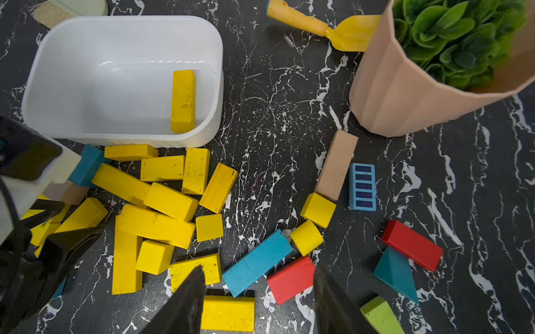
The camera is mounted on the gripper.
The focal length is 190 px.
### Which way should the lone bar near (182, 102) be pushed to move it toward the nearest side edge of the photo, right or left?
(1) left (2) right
(1)

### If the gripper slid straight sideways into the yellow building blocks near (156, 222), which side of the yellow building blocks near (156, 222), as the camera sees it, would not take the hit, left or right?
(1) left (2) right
(1)

